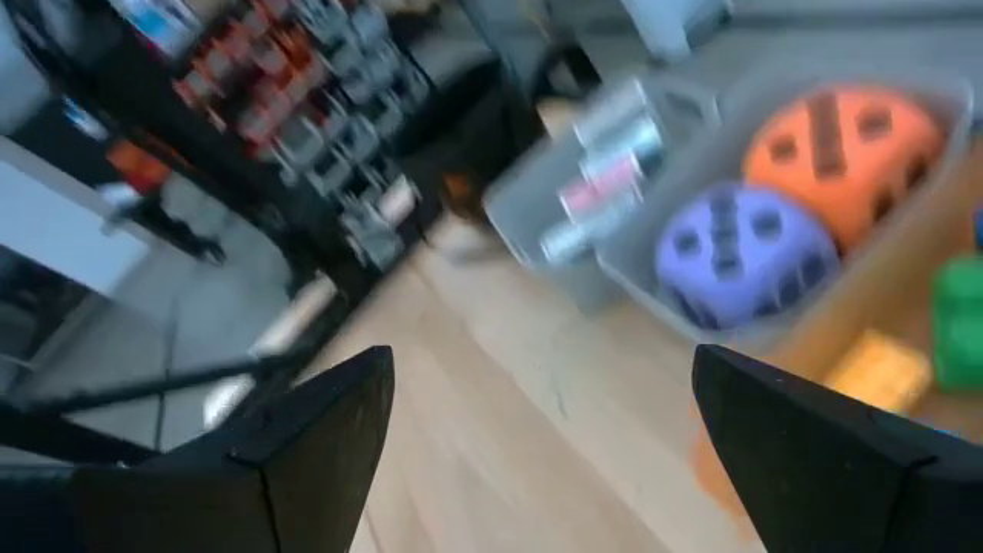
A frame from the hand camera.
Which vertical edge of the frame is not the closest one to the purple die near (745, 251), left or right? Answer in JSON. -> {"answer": "left"}
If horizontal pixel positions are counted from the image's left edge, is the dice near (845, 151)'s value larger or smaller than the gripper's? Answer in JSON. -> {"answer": "larger"}
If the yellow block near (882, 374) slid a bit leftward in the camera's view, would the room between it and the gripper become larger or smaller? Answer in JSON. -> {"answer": "smaller"}
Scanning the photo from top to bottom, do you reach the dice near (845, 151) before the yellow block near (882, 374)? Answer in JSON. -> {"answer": "yes"}
